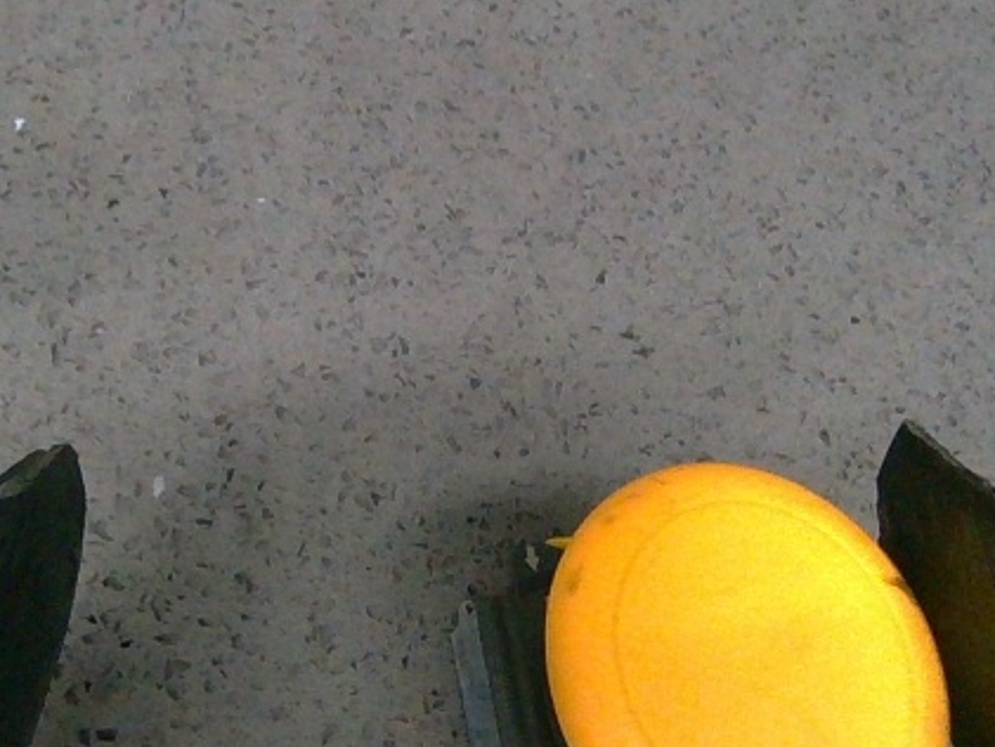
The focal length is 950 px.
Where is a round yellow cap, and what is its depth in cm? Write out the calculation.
Location: (745, 646)
Edges: (547, 642), (934, 642)
Apparent size = 934 - 547 = 387 px
Real size ~ 3.5 cm
Depth = focal length * real size / apparent size = 950 * 3.5 / 387 = 8.6 cm
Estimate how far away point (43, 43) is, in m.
0.21
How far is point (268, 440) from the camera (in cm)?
16.7
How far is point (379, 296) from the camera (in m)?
0.19
